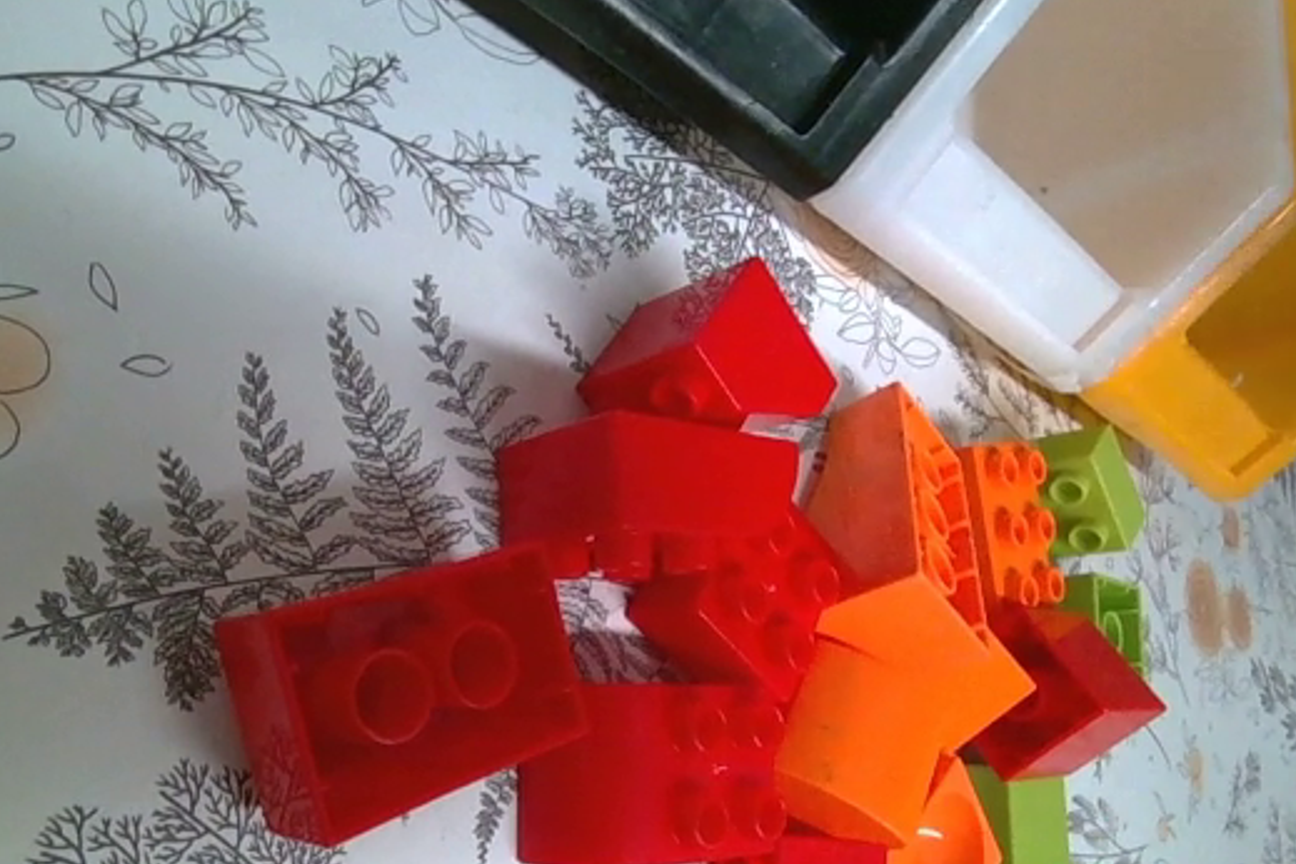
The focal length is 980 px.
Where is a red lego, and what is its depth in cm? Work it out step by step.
Position in the image: (385, 692)
Endpoints: (242, 741), (570, 652)
Apparent span = √((570 − 242)² + (741 − 652)²) = 340 px
Actual span ≈ 5.1 cm
Depth = focal length × actual span ÷ apparent span = 980 × 5.1 ÷ 340 = 14.7 cm
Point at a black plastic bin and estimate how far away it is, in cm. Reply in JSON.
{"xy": [790, 61], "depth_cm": 18.0}
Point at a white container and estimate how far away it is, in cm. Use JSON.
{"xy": [1089, 148], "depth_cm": 27.0}
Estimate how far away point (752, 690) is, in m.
0.18
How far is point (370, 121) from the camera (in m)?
0.17
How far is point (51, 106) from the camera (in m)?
0.14
